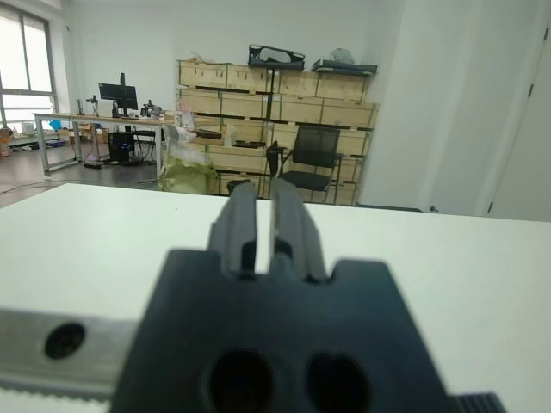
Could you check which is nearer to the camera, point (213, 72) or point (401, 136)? point (401, 136)
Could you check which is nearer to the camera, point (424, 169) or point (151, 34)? point (424, 169)
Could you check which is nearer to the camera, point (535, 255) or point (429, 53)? point (535, 255)
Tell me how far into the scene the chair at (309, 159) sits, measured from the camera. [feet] 8.6 feet
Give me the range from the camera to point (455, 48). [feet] 6.9 feet
